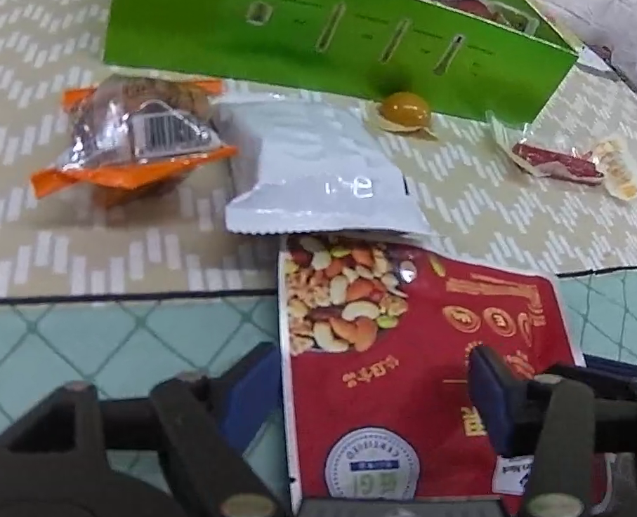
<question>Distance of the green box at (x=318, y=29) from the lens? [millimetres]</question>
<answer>247 millimetres.</answer>
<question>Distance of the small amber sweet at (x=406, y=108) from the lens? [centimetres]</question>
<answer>27.4 centimetres.</answer>
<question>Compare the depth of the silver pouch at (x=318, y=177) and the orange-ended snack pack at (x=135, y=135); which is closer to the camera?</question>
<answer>The orange-ended snack pack.</answer>
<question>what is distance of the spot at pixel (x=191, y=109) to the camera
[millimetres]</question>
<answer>168 millimetres.</answer>
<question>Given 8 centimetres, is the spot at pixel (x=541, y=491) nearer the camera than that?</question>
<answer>Yes.</answer>
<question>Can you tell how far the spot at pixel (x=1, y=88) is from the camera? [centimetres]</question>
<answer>20.2 centimetres.</answer>
